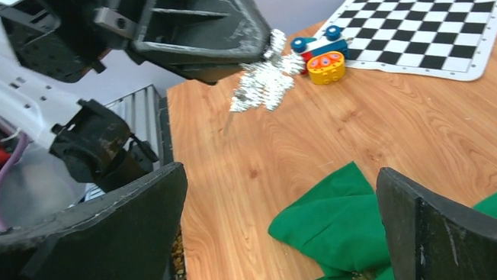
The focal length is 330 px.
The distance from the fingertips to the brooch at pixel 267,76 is 43 millimetres.
